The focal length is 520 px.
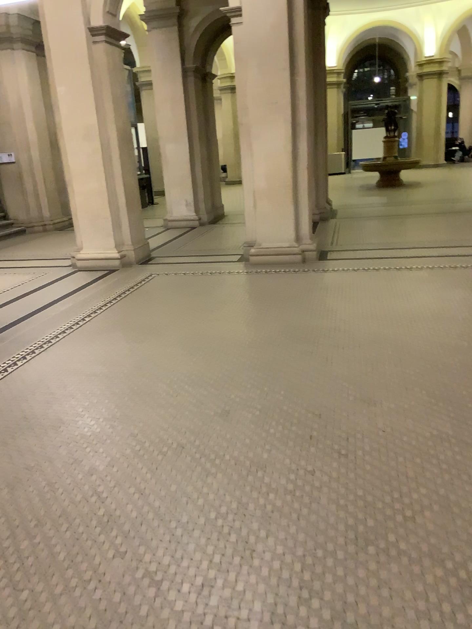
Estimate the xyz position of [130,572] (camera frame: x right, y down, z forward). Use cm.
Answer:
(-40, 101, 198)

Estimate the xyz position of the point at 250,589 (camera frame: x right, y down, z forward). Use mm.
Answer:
(57, 1015, 1874)

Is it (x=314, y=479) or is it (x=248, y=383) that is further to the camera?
(x=248, y=383)

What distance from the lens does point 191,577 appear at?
1944mm

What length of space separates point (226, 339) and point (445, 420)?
1.95 m

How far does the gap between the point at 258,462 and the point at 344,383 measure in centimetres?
103

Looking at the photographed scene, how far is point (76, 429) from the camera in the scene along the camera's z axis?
3.07m

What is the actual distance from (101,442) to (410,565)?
172 centimetres

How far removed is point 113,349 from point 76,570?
2.44m

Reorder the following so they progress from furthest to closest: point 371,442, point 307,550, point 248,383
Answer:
1. point 248,383
2. point 371,442
3. point 307,550

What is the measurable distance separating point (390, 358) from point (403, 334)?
0.52m

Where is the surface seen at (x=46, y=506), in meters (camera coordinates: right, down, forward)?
(-0.87, 0.92, 2.41)

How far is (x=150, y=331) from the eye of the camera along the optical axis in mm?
4656

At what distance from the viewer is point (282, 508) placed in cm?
228

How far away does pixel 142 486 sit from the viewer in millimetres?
2492

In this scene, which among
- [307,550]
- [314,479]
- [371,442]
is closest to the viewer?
[307,550]

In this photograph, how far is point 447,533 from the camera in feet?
6.78

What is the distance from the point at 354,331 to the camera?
170 inches

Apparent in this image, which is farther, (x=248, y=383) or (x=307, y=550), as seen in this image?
(x=248, y=383)

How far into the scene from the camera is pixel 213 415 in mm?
3117

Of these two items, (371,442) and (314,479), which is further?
(371,442)

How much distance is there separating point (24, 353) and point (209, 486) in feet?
8.39

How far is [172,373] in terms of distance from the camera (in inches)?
148
